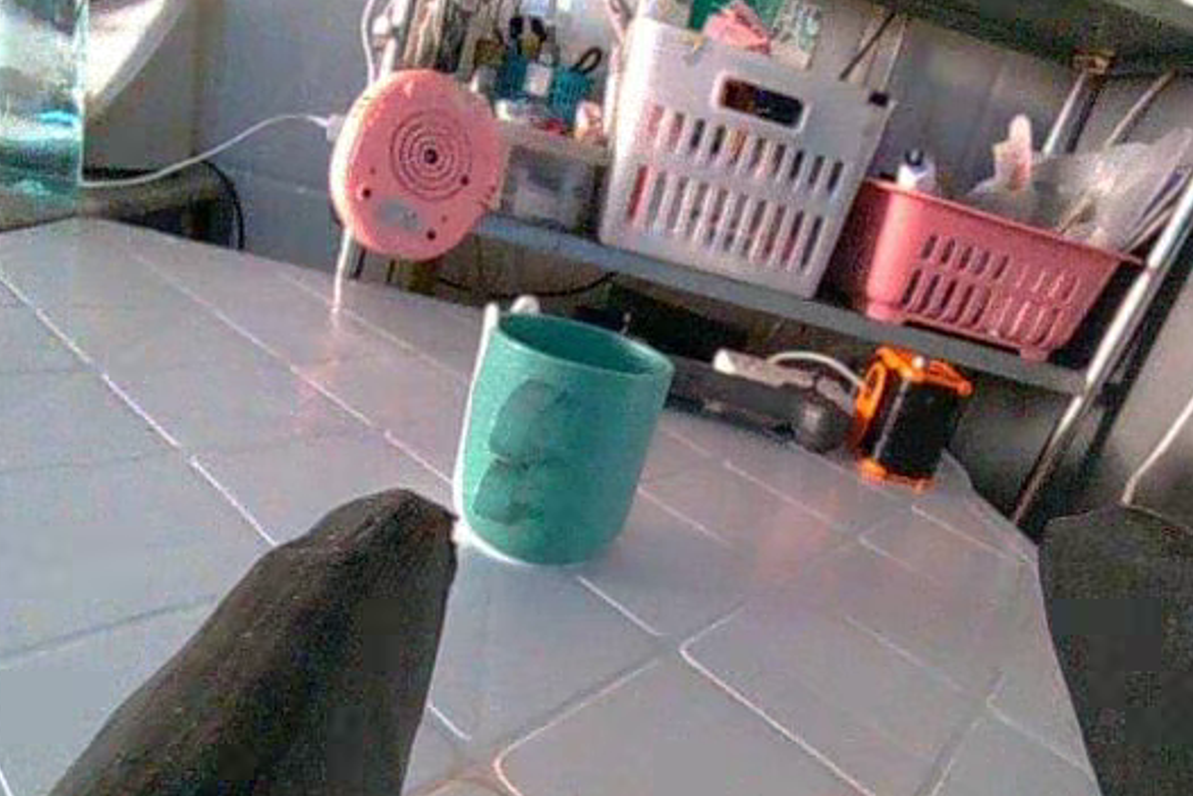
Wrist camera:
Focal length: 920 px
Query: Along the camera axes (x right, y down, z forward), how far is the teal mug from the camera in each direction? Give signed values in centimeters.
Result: [-3.4, -2.8, 35.5]
